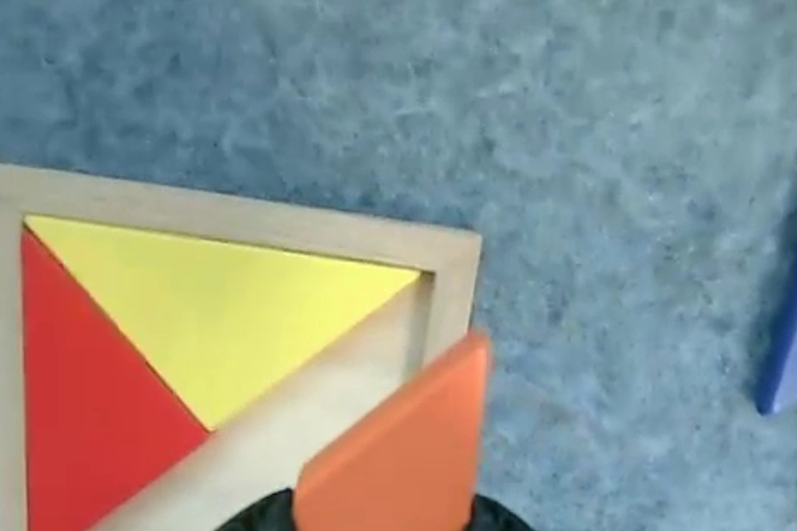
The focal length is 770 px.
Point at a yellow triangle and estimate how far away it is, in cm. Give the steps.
Pixel: (227, 317)
Edge pixels: (197, 416), (223, 242)
Size in pixels = sqrt((223 - 197)^2 + (416 - 242)^2) = 176 px
True size ≈ 4.6 cm
Depth = focal length * true size / size in pixels = 770 * 4.6 / 176 = 20.1 cm
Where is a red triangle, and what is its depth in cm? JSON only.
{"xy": [108, 425], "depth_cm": 20.0}
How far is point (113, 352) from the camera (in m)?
0.194
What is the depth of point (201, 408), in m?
0.198
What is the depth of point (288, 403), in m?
0.206
